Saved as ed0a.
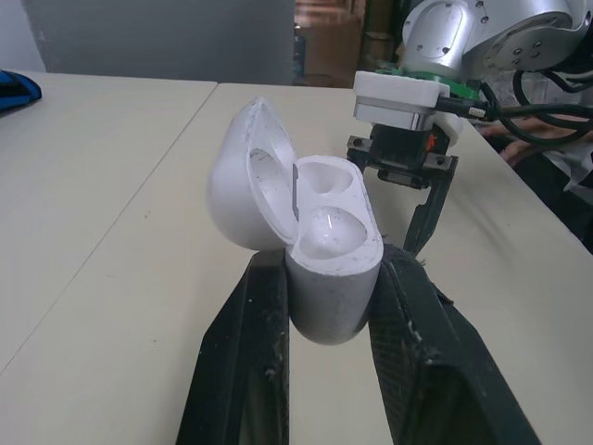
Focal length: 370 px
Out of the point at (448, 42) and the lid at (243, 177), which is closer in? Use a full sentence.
Comparing the point at (448, 42) and the lid at (243, 177), the smaller distance from the camera belongs to the lid at (243, 177).
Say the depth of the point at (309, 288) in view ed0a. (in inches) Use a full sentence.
The picture puts the point at (309, 288) in view ed0a at a depth of 2.9 inches.
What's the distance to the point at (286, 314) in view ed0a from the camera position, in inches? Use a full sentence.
Looking through the camera, the point at (286, 314) in view ed0a is about 2.6 inches away.
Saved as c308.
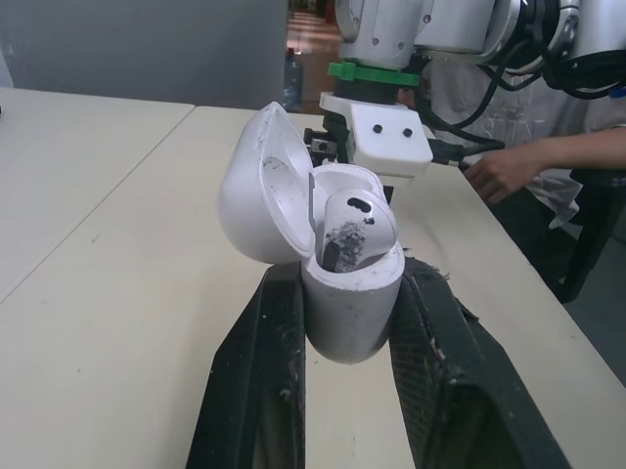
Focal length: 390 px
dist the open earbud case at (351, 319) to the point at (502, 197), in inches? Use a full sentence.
Going straight from the open earbud case at (351, 319) to the point at (502, 197) covers 28.2 inches.
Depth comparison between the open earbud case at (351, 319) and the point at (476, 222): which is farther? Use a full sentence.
Of the pair the open earbud case at (351, 319) and the point at (476, 222), the one farther out is the point at (476, 222).
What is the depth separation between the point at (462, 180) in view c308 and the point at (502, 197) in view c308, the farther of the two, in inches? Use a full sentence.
The point at (502, 197) in view c308 is more remote from the camera than the point at (462, 180) in view c308 by 4.4 inches.
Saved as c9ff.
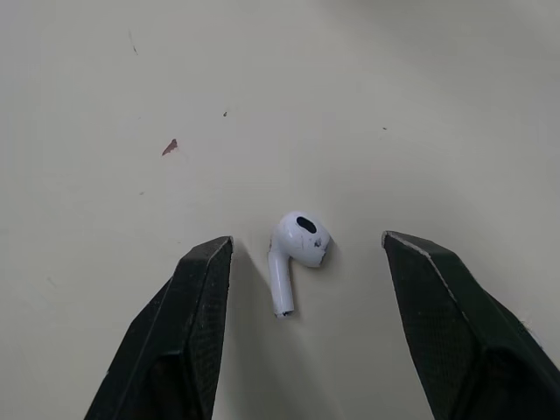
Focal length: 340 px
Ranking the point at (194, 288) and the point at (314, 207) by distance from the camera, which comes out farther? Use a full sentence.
Between the point at (194, 288) and the point at (314, 207), the greater distance from the camera belongs to the point at (314, 207).
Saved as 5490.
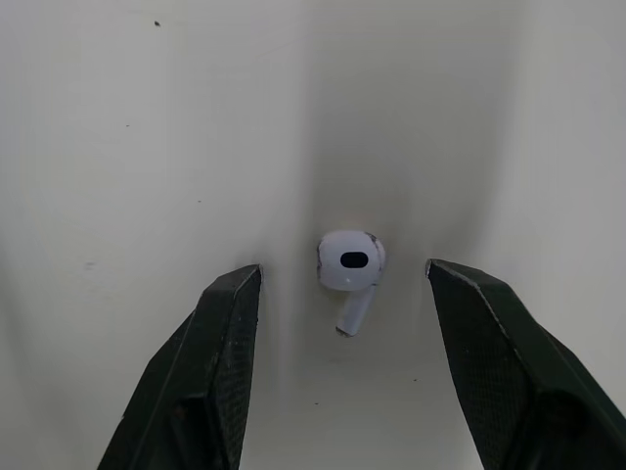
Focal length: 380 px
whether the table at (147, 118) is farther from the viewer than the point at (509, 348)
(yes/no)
Yes.
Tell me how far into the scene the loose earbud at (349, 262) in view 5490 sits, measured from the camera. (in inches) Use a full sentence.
The range from the camera to the loose earbud at (349, 262) in view 5490 is 3.9 inches.
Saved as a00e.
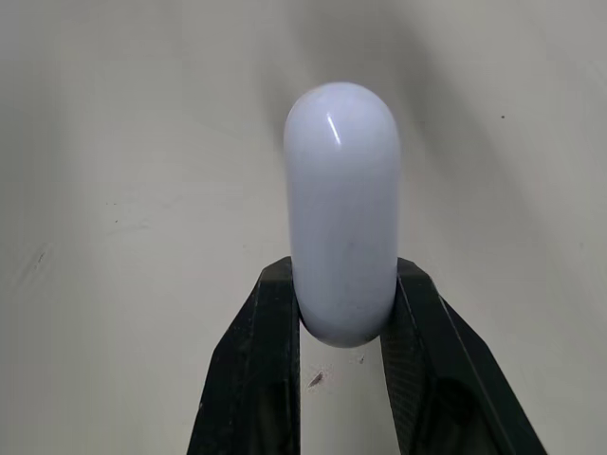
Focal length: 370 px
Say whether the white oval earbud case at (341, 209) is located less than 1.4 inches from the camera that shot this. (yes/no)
No.
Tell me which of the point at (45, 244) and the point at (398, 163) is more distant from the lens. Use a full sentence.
Between the point at (45, 244) and the point at (398, 163), the one lying at greater depth is the point at (45, 244).
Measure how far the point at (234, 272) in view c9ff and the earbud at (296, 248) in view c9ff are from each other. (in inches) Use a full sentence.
A string stretched from the point at (234, 272) in view c9ff to the earbud at (296, 248) in view c9ff would measure 0.8 inches.
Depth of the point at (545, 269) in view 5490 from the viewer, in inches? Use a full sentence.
Looking through the camera, the point at (545, 269) in view 5490 is about 4.2 inches away.
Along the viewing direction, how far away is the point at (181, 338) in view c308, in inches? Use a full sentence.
Along the camera's viewing axis, the point at (181, 338) in view c308 is 9.0 inches out.
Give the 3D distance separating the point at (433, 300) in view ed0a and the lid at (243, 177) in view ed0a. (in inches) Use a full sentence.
As the crow flies, the point at (433, 300) in view ed0a to the lid at (243, 177) in view ed0a is 1.7 inches.
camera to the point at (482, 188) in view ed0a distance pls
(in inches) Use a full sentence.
The distance from the camera to the point at (482, 188) in view ed0a is 15.0 inches.
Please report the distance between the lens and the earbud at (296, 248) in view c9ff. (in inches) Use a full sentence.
The earbud at (296, 248) in view c9ff appears at a camera distance of 3.9 inches.
